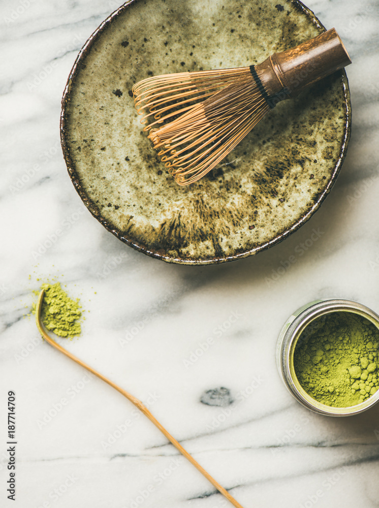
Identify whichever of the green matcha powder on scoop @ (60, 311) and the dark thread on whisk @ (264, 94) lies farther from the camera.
The green matcha powder on scoop

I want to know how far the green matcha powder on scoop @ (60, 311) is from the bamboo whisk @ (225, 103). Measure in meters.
0.146 meters

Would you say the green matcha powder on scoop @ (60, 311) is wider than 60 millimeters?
No

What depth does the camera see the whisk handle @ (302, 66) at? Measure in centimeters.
22.4 centimeters

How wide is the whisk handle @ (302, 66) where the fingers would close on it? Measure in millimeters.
19 millimeters

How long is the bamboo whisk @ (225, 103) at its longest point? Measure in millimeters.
108 millimeters

